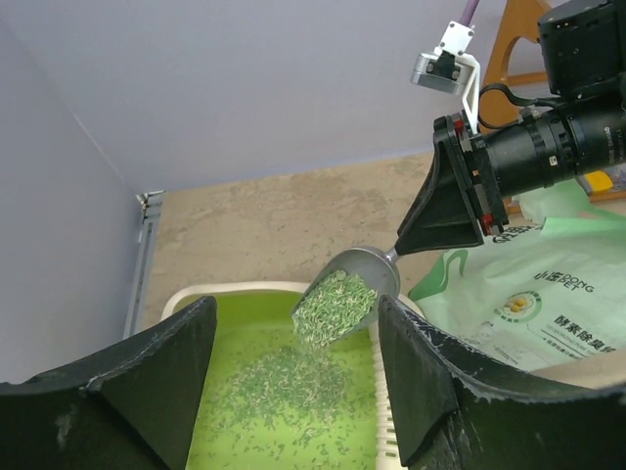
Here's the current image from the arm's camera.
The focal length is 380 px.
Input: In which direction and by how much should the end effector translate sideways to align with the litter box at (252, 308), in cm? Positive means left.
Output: +8.3
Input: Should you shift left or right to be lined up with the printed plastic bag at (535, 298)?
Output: right
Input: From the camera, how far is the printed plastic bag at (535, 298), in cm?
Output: 39.3
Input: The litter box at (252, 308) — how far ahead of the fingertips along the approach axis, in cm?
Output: 21.0
